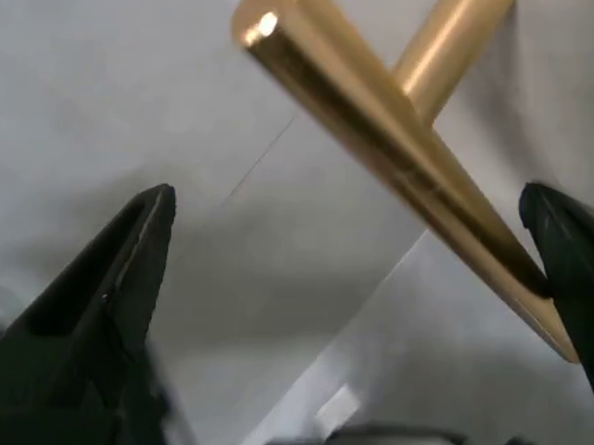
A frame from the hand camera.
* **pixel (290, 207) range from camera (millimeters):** 669
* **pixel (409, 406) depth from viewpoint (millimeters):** 712
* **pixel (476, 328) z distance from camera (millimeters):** 688
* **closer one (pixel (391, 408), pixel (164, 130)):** pixel (164, 130)
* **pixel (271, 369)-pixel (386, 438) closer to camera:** pixel (386, 438)
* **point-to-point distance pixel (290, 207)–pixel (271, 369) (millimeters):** 325
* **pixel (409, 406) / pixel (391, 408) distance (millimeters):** 32
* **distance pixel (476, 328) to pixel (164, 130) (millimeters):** 538
